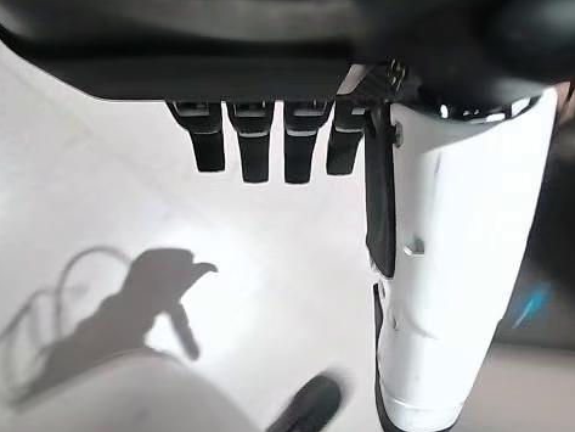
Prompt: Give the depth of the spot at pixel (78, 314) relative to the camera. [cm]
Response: I'd estimate 57.8 cm.

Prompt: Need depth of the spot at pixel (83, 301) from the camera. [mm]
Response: Somewhere near 580 mm.

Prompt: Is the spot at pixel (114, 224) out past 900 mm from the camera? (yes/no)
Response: no

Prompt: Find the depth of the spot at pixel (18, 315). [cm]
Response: Looks like 55.4 cm.

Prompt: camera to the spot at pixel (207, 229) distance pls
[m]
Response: About 0.629 m.

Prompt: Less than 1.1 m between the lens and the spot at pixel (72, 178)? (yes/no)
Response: yes

